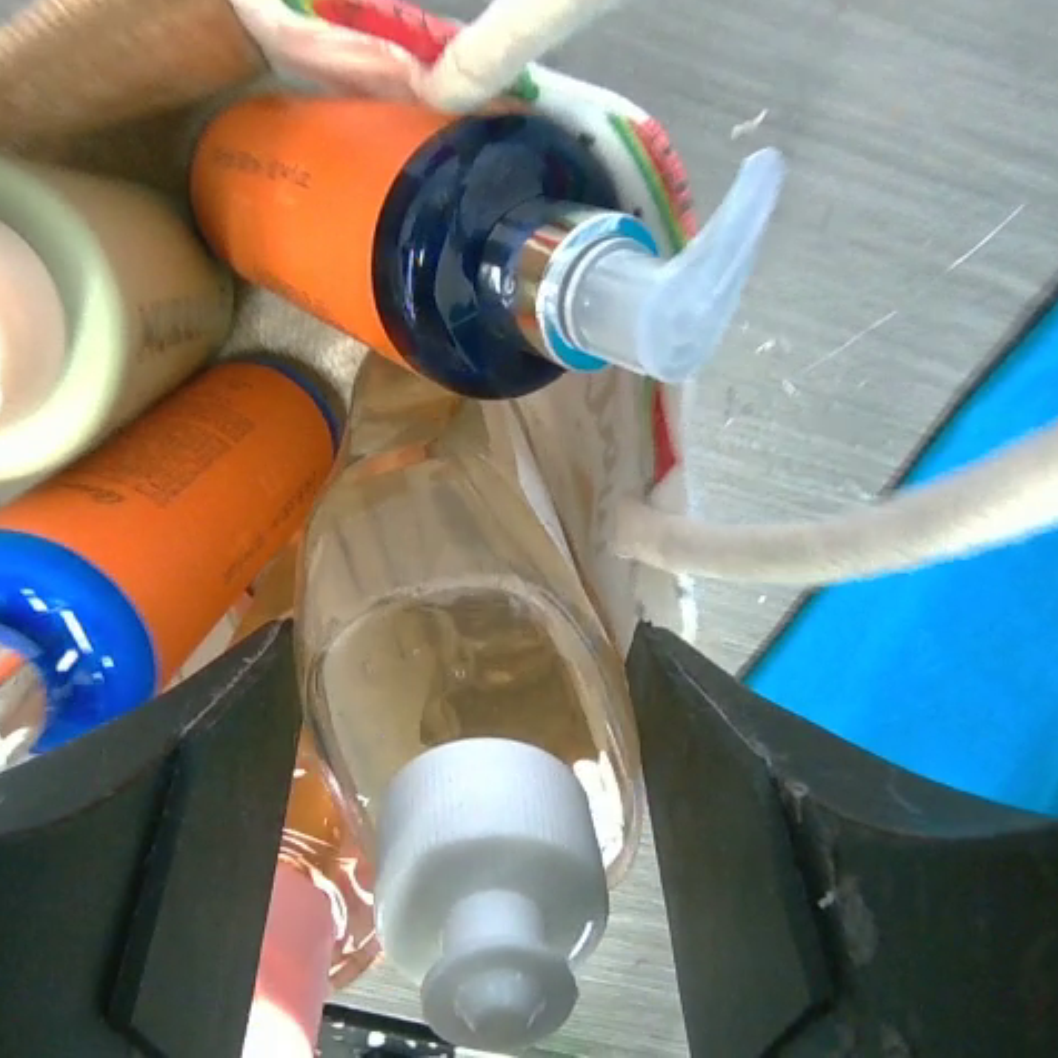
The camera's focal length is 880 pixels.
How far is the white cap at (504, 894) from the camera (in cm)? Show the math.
Actual span ≈ 2.9 cm
Endpoints: (376, 894), (607, 894)
Span in pixels = 607 - 376 = 231 px
Distance from the camera = focal length · actual span / span in pixels = 880 · 2.9 / 231 = 11.0 cm
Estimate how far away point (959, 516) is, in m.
0.100
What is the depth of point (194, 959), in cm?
9.2
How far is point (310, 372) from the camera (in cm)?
29.7
